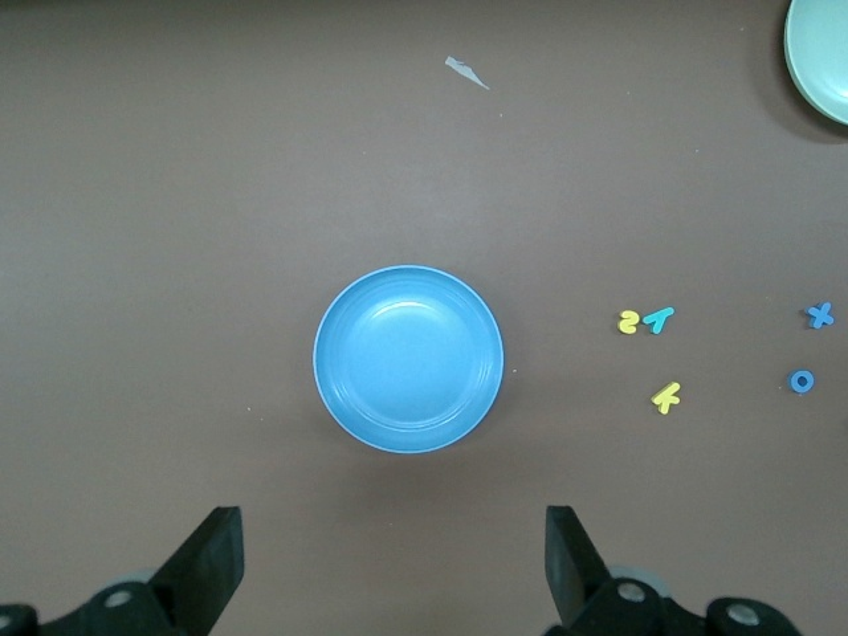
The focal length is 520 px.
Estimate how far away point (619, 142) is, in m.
0.545
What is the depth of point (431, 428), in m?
0.551
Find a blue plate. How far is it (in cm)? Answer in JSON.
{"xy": [407, 357], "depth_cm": 55.2}
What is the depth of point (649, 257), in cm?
55.2
